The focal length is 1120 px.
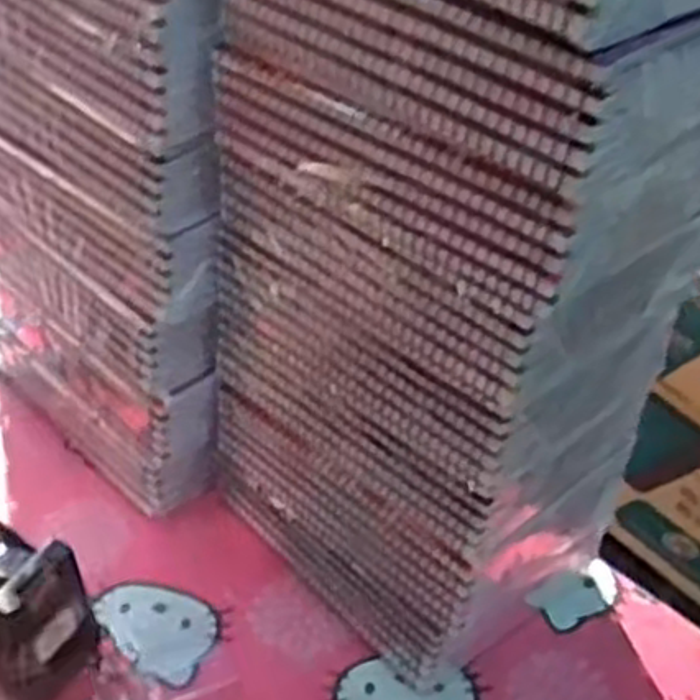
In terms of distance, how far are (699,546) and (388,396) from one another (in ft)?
3.751

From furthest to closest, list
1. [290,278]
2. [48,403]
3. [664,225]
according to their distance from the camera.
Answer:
[48,403] > [290,278] > [664,225]

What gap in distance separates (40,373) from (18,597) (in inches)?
8.83

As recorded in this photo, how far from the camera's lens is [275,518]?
693 millimetres

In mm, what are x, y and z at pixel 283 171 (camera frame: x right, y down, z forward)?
(-33, -86, 540)

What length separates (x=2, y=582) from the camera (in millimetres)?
564

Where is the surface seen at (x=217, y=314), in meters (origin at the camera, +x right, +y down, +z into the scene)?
(-0.077, -0.020, 0.646)

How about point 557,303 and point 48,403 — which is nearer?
point 557,303

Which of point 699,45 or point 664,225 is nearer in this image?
point 699,45

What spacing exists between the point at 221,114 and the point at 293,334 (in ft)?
0.408

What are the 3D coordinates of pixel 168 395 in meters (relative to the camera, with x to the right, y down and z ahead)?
(-0.109, 0.027, 0.663)

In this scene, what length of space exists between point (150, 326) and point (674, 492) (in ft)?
3.654

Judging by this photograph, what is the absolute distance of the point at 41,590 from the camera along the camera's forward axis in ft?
1.888

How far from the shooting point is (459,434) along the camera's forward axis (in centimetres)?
53.5

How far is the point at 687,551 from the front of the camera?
158.8 centimetres

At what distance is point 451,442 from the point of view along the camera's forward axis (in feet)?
1.777

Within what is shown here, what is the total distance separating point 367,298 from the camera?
21.17 inches

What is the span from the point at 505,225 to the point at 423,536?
0.205m

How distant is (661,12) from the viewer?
1.336 feet

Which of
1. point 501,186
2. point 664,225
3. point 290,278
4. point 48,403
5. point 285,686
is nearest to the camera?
point 501,186

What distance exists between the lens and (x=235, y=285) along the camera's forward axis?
615 millimetres

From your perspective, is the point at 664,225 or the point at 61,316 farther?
the point at 61,316

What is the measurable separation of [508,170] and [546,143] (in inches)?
0.93
